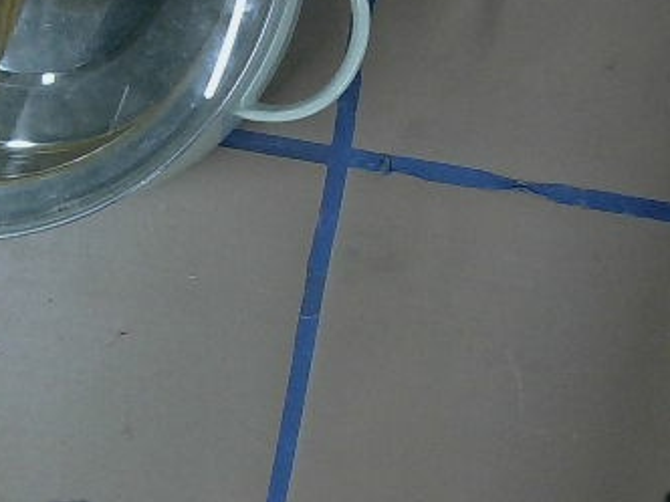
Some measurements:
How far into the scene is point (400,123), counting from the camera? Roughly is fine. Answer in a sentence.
I'd say 462 millimeters.

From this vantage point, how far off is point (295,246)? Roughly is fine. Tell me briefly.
Estimated at 474 millimeters.

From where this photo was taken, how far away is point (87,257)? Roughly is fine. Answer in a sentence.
I'd estimate 475 millimeters.

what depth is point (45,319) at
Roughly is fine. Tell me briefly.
About 482 millimeters from the camera.

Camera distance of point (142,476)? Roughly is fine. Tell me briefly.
Close to 499 millimeters.

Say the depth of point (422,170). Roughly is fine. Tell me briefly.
Approximately 466 millimeters.

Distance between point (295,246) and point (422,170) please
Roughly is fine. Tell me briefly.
~75 millimeters

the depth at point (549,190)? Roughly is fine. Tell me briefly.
469 millimeters from the camera.

